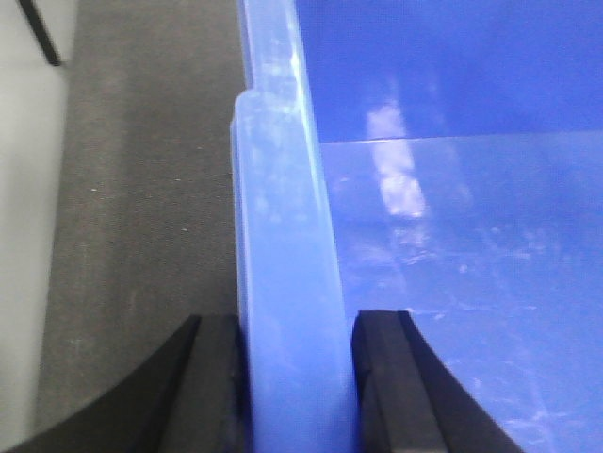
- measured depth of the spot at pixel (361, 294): 28 centimetres
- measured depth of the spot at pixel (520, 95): 30 centimetres
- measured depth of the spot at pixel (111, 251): 40 centimetres
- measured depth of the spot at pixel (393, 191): 31 centimetres
